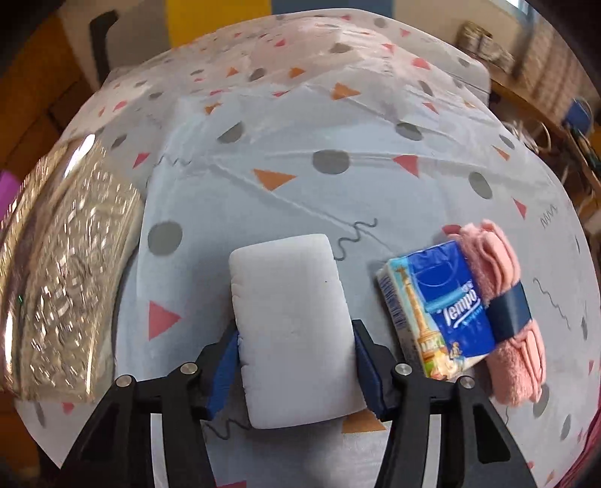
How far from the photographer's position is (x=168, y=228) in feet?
0.54

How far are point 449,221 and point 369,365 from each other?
13.8 cm

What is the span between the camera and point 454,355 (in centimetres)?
9.1

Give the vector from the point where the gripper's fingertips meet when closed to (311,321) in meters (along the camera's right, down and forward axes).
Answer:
(0.006, -0.009, -0.026)

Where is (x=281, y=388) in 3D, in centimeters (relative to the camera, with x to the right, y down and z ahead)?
(-0.6, 5.6, 9.2)

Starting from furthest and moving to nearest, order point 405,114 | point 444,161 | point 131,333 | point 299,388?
1. point 405,114
2. point 444,161
3. point 131,333
4. point 299,388

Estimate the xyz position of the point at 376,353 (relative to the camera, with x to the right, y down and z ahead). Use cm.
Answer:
(3.3, 3.7, 8.5)

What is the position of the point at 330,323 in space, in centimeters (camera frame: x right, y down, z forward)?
(1.6, 2.8, 10.3)

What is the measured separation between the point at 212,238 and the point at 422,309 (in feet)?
0.46

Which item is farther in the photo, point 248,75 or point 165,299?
point 248,75

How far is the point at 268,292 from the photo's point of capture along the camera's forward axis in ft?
0.36

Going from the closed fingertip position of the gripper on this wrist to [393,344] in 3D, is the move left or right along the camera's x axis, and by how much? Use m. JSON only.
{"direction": "right", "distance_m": 0.057}

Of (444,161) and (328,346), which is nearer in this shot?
(328,346)

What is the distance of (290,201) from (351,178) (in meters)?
0.05

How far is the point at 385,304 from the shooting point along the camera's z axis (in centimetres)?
13.2

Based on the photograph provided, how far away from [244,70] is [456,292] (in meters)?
0.44

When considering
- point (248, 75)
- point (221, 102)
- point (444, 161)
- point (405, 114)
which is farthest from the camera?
point (248, 75)

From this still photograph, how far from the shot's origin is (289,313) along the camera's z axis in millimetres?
106

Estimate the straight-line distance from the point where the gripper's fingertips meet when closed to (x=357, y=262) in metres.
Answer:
0.06

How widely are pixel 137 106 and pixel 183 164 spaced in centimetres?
29.9

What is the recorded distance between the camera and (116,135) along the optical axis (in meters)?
0.25

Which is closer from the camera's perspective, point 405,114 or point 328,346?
point 328,346

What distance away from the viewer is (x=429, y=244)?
0.14m

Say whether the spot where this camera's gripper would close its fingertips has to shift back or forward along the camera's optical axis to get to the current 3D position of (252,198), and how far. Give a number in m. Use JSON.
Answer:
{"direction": "forward", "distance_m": 0.040}

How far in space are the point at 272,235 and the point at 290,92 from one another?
6.71 inches

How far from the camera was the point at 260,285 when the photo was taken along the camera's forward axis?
11.3 centimetres

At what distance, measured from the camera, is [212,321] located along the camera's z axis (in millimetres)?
134
